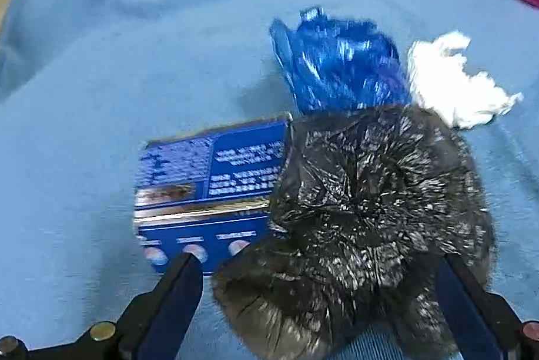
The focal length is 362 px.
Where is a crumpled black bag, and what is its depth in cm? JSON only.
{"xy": [364, 206], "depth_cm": 13.3}
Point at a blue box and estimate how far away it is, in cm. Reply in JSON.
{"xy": [205, 183], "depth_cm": 16.9}
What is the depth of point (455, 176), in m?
0.139
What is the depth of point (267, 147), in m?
0.176
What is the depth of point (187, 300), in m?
0.096
